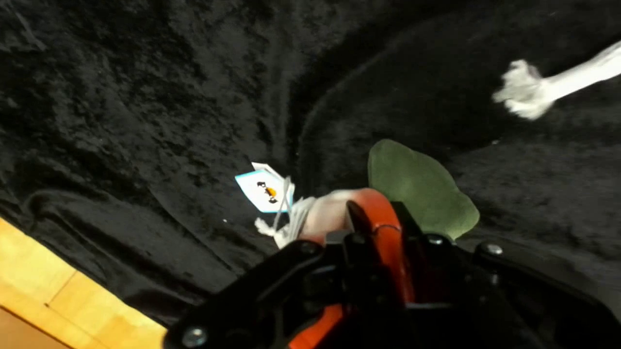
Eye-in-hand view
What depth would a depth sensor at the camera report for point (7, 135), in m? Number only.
0.259

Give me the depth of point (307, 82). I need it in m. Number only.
0.206

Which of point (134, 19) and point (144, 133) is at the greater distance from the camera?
point (144, 133)

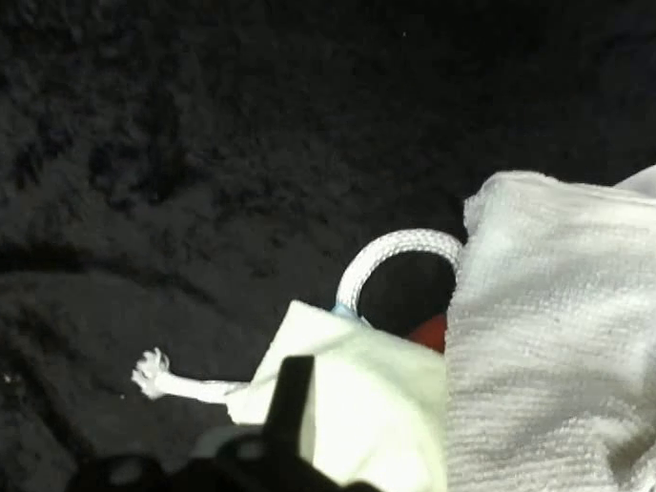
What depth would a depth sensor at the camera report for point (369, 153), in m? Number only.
0.430

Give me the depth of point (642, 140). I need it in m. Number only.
0.413

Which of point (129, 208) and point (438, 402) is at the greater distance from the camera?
point (129, 208)

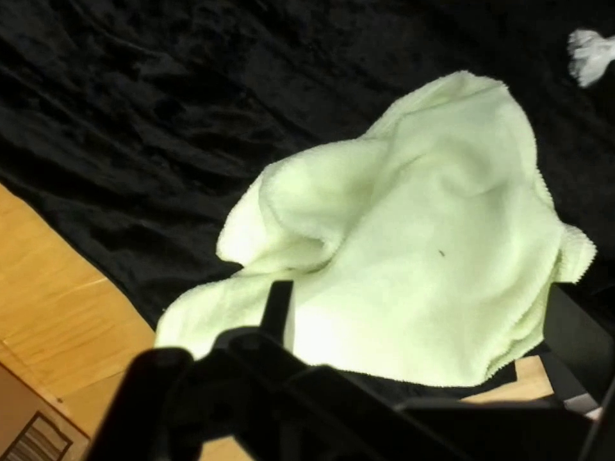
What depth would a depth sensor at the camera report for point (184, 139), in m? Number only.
0.265

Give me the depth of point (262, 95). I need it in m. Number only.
0.254

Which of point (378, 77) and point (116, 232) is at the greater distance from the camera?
point (116, 232)

